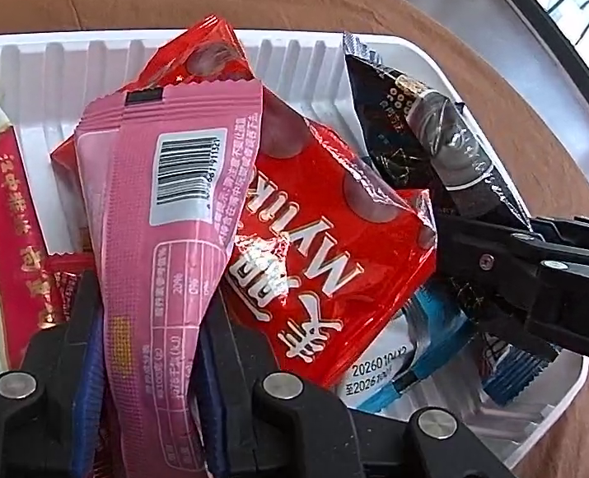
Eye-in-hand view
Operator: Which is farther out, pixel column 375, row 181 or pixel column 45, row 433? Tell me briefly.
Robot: Pixel column 375, row 181 sits farther back.
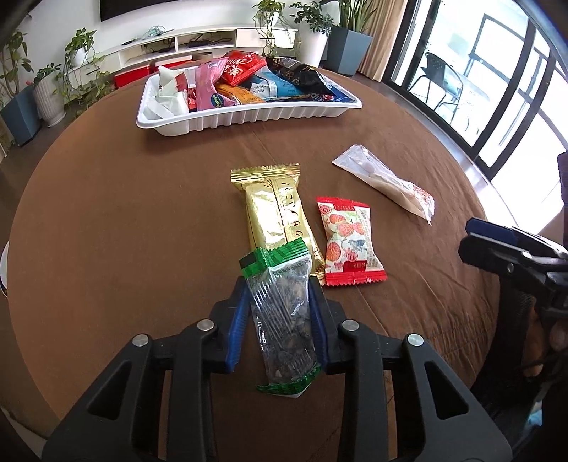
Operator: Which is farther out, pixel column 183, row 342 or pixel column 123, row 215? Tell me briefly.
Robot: Pixel column 123, row 215 sits farther back.
